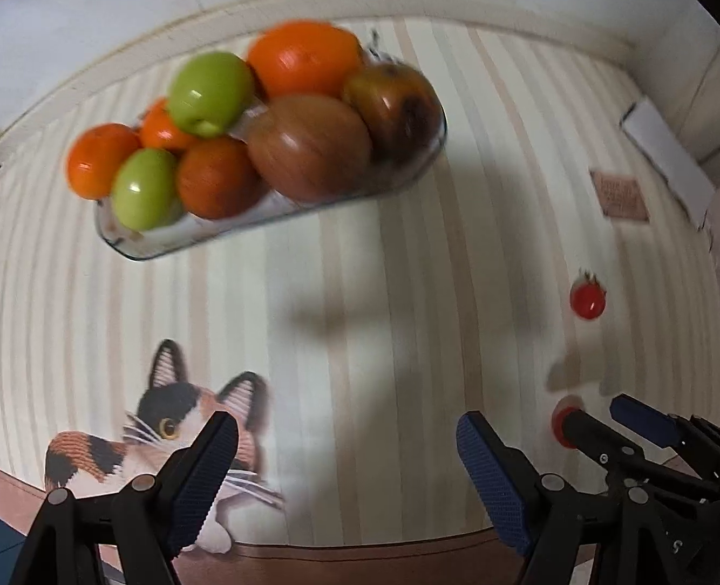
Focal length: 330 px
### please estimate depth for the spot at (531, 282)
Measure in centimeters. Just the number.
21.1

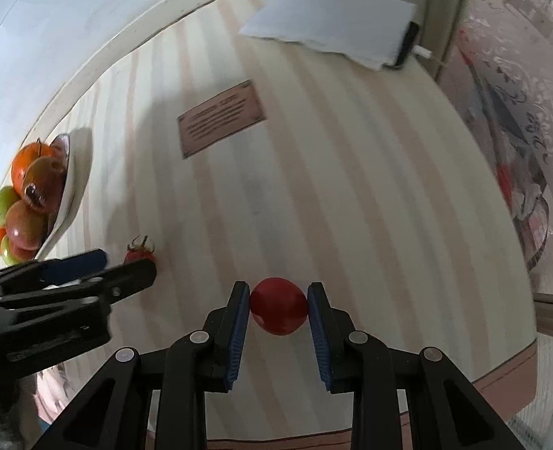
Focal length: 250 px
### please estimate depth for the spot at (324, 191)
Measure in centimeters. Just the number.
16.2

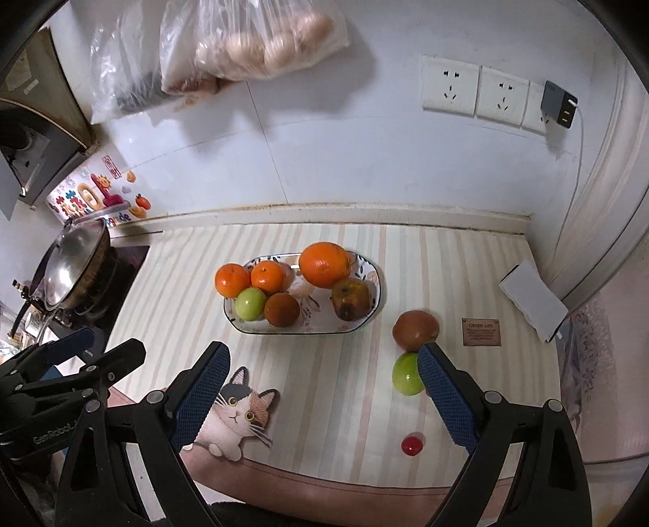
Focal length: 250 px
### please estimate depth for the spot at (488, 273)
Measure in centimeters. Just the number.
40.5

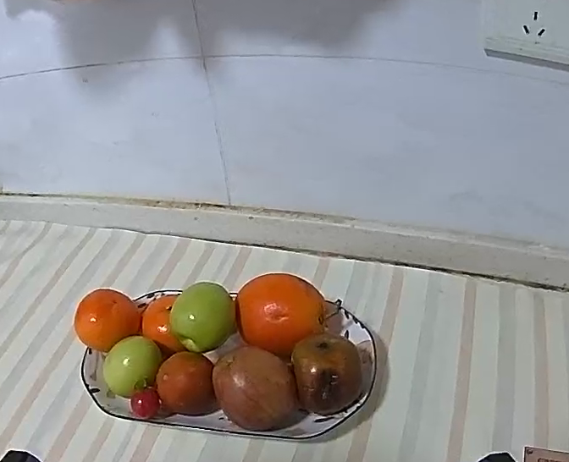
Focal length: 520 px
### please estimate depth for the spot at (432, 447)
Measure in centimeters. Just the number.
40.2

